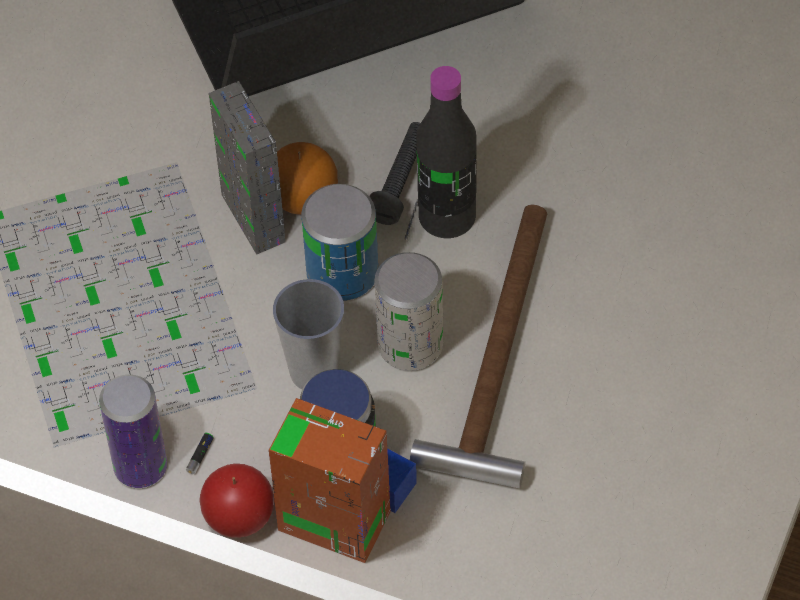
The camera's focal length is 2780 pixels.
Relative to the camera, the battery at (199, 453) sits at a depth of 273 centimetres.
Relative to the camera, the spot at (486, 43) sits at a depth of 302 centimetres.
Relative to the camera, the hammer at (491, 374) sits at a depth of 276 centimetres.
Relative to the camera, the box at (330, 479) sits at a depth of 256 centimetres.
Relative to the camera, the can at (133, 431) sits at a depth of 263 centimetres.
